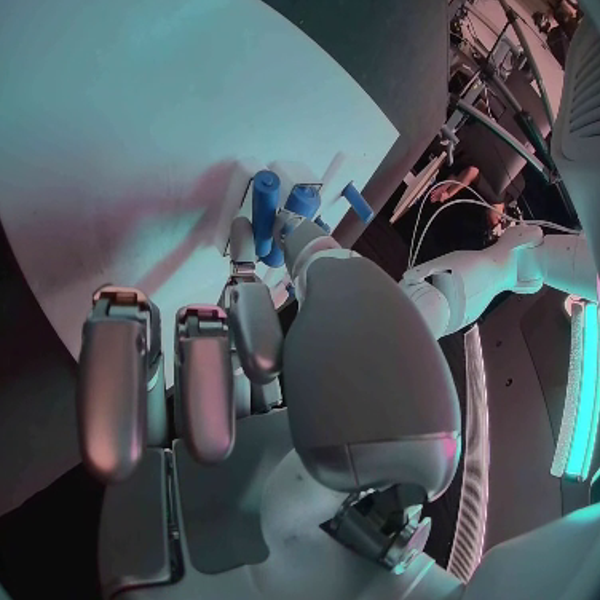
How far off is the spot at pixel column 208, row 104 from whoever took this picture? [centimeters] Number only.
7.0
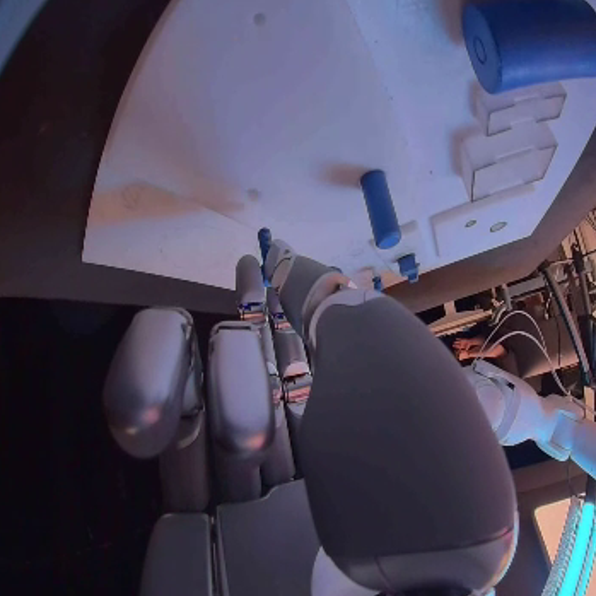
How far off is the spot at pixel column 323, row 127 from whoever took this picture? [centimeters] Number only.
11.2
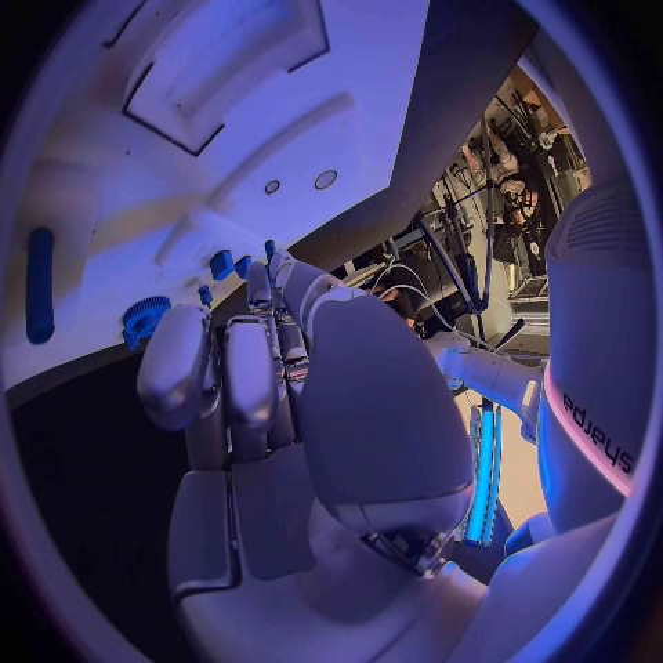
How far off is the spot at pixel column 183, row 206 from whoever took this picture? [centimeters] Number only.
9.2
